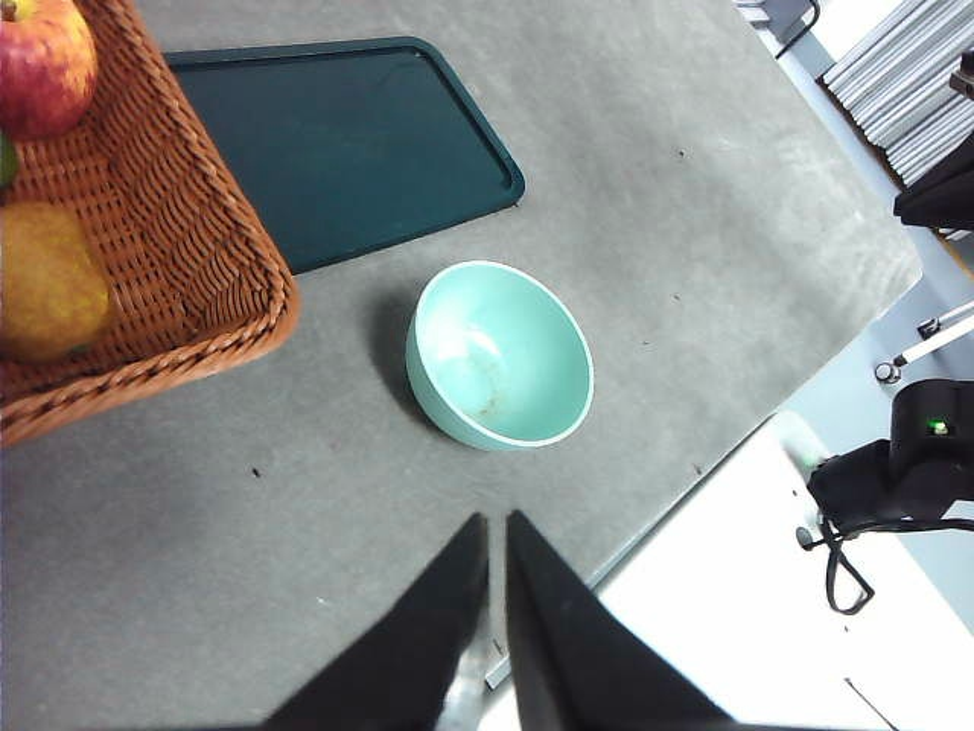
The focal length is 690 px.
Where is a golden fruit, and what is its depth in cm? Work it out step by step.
Location: (49, 282)
Opposite edges: (57, 206), (57, 358)
Size in the image = 358 - 206 = 152 px
Actual size: about 6.7 cm
Distance from the camera = focal length * actual size / size in the image = 690 * 6.7 / 152 = 30.4 cm
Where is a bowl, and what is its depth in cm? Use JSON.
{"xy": [499, 355], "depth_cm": 47.2}
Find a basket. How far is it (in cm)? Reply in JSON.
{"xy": [183, 244], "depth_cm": 35.8}
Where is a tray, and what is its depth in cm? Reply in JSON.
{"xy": [343, 145], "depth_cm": 48.1}
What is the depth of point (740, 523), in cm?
52.0
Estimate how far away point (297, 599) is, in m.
0.338
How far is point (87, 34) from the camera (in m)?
0.332
